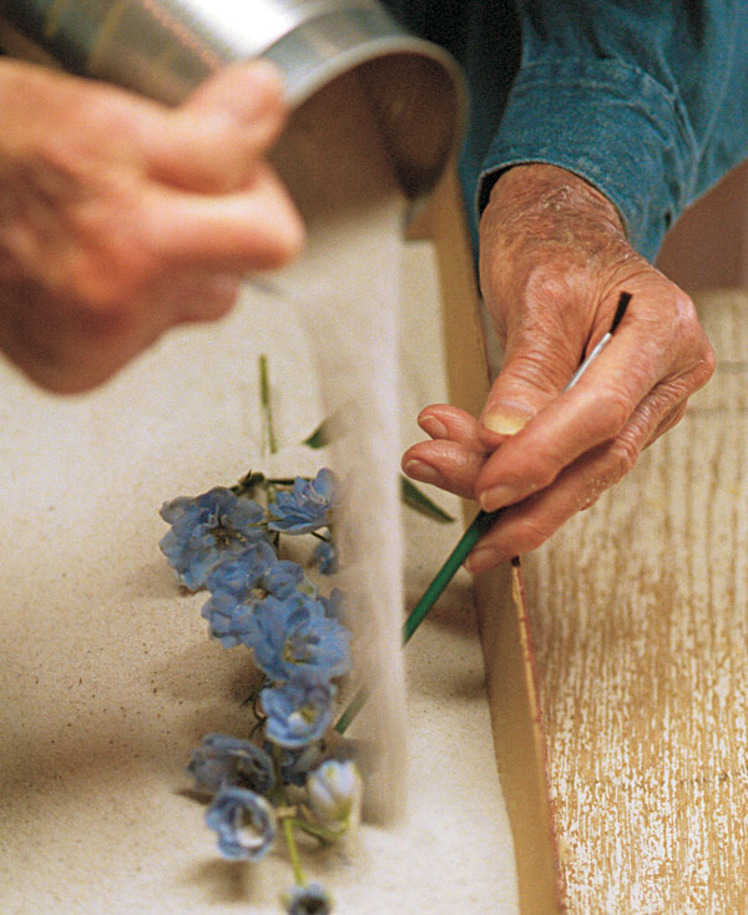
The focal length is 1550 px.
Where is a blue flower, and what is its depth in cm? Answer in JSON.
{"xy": [208, 532], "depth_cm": 59.4}
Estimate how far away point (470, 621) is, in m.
0.64
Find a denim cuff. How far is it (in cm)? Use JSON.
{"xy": [602, 138], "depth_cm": 68.2}
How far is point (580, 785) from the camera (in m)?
0.60
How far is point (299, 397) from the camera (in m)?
0.75
